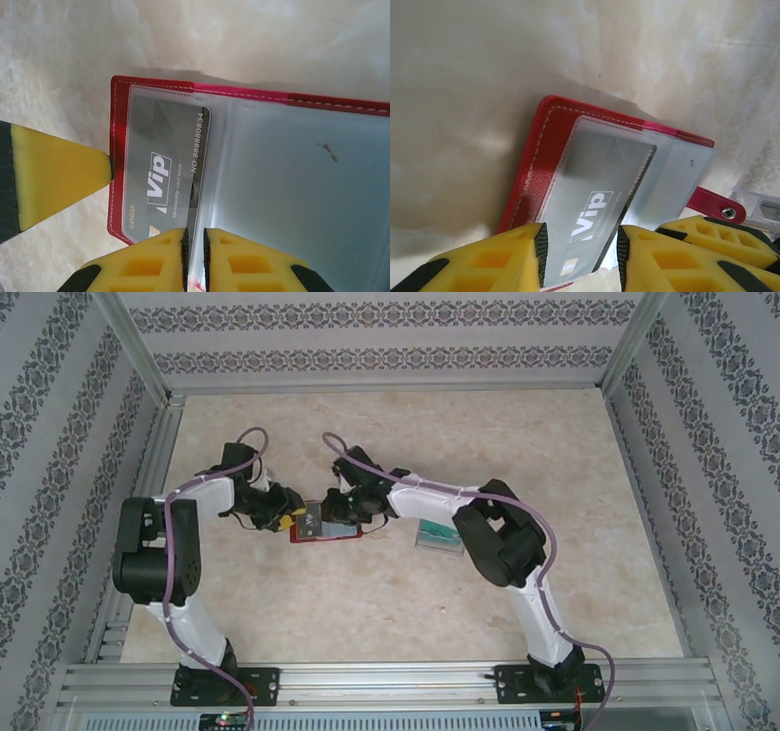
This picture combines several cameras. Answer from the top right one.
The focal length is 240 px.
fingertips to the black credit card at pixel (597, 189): 24 millimeters
